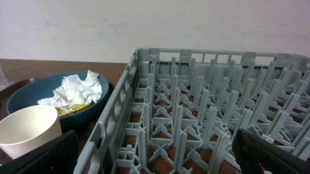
The side of the gripper that the grey rack at (194, 111) is on is the right.
The estimated depth of the grey rack at (194, 111) from the camera is 36.7 cm.
